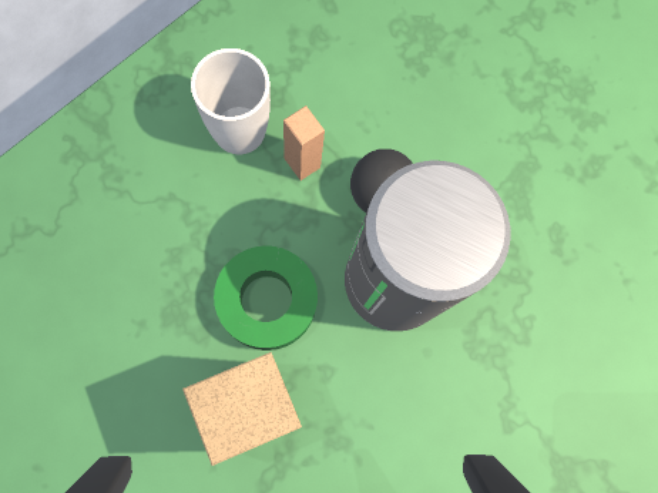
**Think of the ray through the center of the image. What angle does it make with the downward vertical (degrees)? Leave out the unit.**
15

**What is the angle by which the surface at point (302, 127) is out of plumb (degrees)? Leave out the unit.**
89

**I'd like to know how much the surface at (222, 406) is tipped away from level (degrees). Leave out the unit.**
0

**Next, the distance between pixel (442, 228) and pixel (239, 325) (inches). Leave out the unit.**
5.7

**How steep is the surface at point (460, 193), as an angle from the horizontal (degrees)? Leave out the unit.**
0

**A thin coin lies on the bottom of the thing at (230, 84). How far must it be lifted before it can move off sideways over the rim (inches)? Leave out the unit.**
2.2

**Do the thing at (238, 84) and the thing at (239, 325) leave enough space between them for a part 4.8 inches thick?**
Nope

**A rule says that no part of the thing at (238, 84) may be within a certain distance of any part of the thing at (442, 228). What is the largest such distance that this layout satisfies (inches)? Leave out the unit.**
3.5

